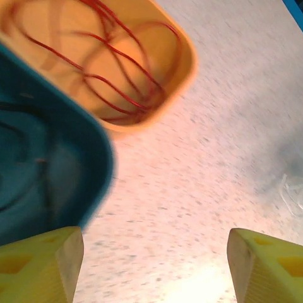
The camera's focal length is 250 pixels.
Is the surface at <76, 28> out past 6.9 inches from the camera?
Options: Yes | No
Yes
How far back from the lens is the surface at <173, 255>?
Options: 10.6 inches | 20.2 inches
10.6 inches
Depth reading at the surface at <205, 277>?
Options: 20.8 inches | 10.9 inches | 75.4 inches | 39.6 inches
10.9 inches
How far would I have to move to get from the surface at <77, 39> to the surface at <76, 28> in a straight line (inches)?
0.7 inches
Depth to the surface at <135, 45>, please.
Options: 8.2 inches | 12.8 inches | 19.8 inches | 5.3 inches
12.8 inches
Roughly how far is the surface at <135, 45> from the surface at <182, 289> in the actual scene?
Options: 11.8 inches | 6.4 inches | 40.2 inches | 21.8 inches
11.8 inches
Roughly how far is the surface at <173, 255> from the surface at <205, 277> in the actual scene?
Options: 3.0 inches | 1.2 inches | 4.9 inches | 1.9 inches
1.9 inches
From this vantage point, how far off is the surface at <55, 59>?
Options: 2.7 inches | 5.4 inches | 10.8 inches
10.8 inches
